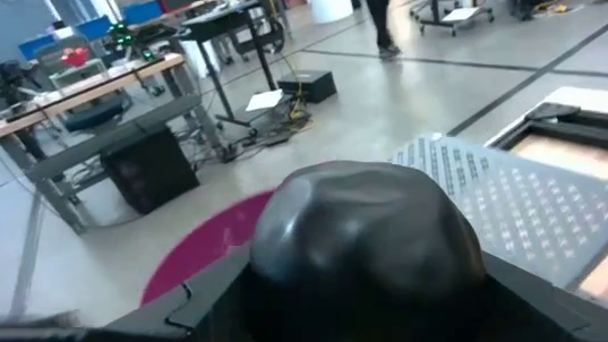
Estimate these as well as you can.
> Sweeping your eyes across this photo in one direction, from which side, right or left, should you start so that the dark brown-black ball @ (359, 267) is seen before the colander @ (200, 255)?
right
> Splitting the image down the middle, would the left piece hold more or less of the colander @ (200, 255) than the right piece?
more
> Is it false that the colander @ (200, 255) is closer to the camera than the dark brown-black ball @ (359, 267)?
yes
